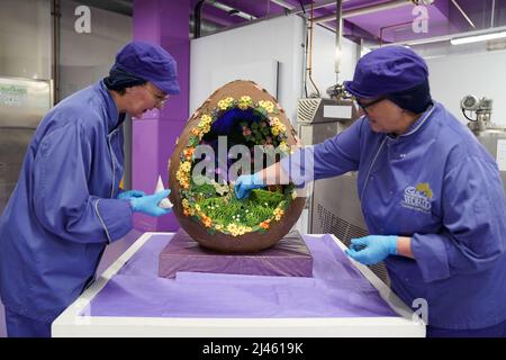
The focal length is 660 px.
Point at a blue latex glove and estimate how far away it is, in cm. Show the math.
Position in the image: (372, 249)
Opposite edges: (345, 252), (396, 244)
Size in the image = sqrt((396 - 345)^2 + (252 - 244)^2) = 52 px
Actual size: about 15.8 cm
Distance from the camera = focal length * actual size / size in the image = 660 * 15.8 / 52 = 200.5 cm
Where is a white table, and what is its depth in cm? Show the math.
Position in the image: (234, 324)
Opposite edges: (62, 314), (423, 324)
Size in the image = sqrt((423 - 62)^2 + (324 - 314)^2) = 361 px
Actual size: about 107.3 cm
Distance from the camera = focal length * actual size / size in the image = 660 * 107.3 / 361 = 196.2 cm
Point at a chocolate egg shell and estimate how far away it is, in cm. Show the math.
Position in the image: (182, 154)
Opposite edges: (227, 84), (232, 251)
Size in the image = sqrt((232 - 227)^2 + (251 - 84)^2) = 167 px
Actual size: about 62.3 cm
Distance from the camera = focal length * actual size / size in the image = 660 * 62.3 / 167 = 246.2 cm
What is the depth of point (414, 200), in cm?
204.0
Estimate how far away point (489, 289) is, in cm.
209.5
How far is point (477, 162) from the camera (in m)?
1.976
